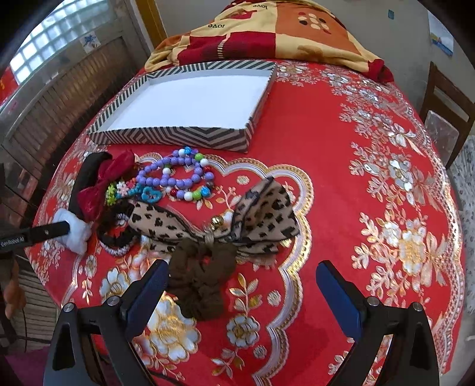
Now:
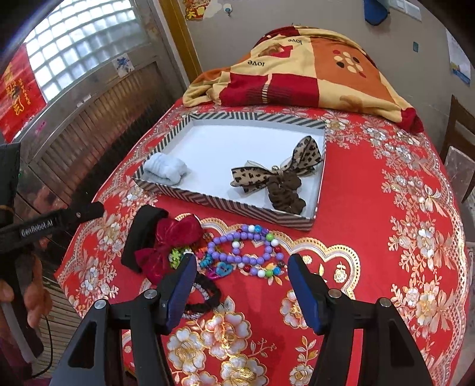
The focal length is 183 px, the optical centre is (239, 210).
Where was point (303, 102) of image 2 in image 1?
[260, 54]
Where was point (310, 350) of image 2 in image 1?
[250, 294]
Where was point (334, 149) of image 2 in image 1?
[286, 86]
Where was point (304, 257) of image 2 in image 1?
[240, 177]
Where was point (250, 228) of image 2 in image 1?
[180, 151]
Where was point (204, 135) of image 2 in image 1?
[157, 90]
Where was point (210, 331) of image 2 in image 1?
[136, 269]
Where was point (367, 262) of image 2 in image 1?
[322, 185]
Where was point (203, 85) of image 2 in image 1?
[164, 51]
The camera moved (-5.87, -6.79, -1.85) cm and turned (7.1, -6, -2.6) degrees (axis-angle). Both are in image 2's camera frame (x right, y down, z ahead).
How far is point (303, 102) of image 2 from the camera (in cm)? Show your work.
In image 1: (260, 54)
Lens distortion: too large to triangulate
Estimated depth ≈ 38.6 cm
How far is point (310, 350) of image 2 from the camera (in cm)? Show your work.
In image 1: (250, 294)
Lens distortion: too large to triangulate
Estimated depth ≈ 14.9 cm
